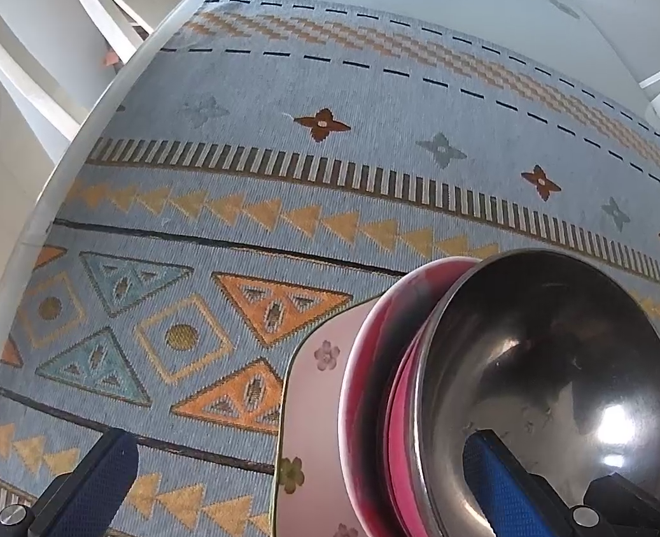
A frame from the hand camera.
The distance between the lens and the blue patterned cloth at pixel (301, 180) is 275mm.
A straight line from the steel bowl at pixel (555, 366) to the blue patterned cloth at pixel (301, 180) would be 204mm long.
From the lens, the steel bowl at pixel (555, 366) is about 140mm away.
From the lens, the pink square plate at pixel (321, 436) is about 154mm away.
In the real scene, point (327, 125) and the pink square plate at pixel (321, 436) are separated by 240mm, point to point.
